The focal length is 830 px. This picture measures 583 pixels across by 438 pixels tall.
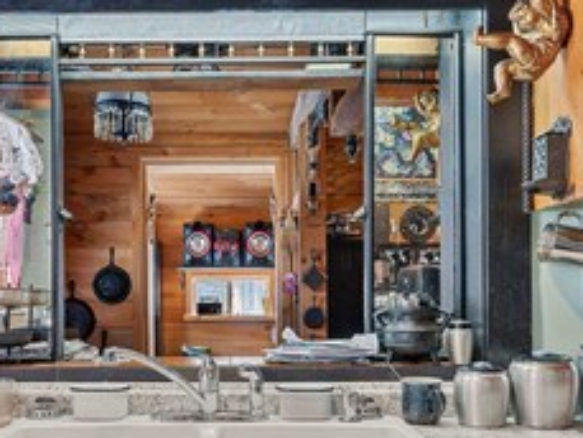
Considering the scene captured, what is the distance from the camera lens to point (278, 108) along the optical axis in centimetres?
223

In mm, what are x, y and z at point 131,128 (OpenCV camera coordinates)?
(-426, -235, 2196)

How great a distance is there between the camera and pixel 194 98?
2213mm

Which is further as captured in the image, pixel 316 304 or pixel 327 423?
pixel 316 304

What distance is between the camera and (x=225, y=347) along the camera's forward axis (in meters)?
2.16

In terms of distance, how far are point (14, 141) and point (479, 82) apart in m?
1.17

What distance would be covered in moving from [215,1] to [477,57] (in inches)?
25.8

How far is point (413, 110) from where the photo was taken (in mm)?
2227

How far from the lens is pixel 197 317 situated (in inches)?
85.8

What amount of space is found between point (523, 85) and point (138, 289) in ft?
3.48

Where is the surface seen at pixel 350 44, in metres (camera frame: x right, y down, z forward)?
(0.14, -0.43, 2.20)

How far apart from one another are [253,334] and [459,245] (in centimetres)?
57

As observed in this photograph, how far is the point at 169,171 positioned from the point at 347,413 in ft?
2.63

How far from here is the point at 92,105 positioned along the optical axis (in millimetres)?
2169

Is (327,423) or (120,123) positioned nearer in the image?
(327,423)

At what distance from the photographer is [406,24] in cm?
220

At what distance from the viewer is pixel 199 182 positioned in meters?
2.24

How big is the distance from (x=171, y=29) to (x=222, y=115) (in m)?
0.26

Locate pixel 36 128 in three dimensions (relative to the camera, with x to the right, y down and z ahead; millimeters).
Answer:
(-661, -234, 2128)

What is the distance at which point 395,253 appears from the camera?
7.20 feet
